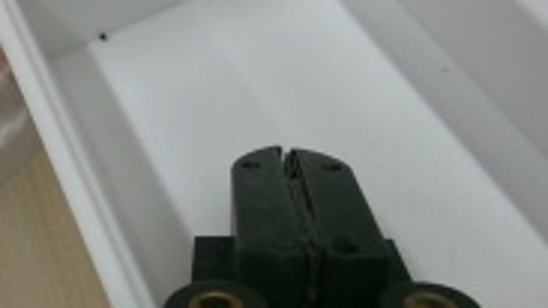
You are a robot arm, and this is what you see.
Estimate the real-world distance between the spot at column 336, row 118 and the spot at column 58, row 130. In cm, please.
5.7cm.

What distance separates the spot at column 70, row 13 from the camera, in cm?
13.5cm.

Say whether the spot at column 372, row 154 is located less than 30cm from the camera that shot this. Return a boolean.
True

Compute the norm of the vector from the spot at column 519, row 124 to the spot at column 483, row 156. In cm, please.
1.0cm.

